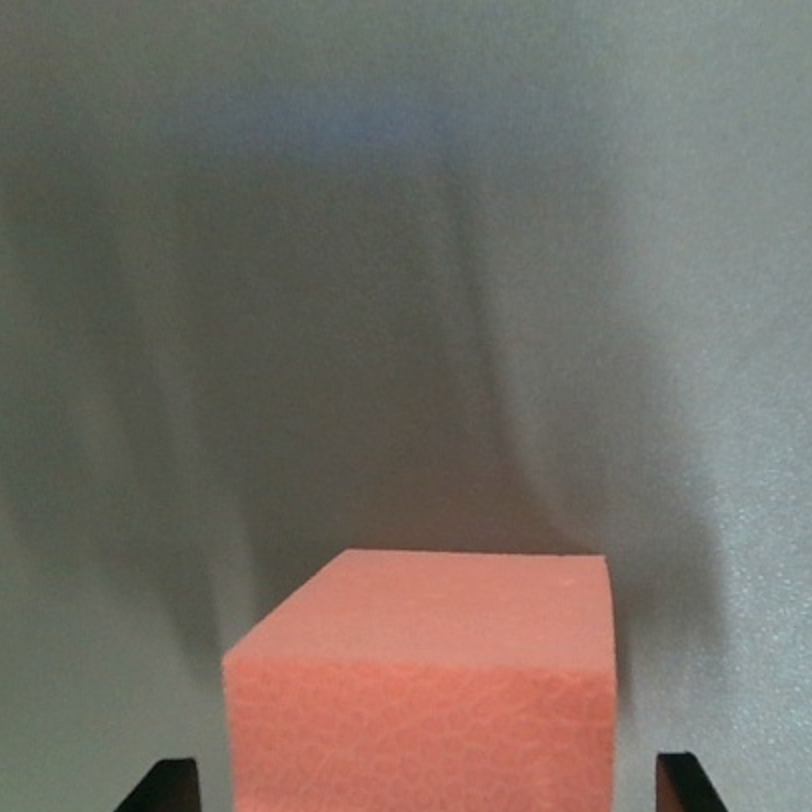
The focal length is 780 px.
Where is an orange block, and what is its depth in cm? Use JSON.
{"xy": [421, 701], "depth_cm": 11.2}
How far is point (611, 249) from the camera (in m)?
0.156
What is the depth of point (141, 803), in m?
0.129
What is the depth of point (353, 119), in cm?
15.7
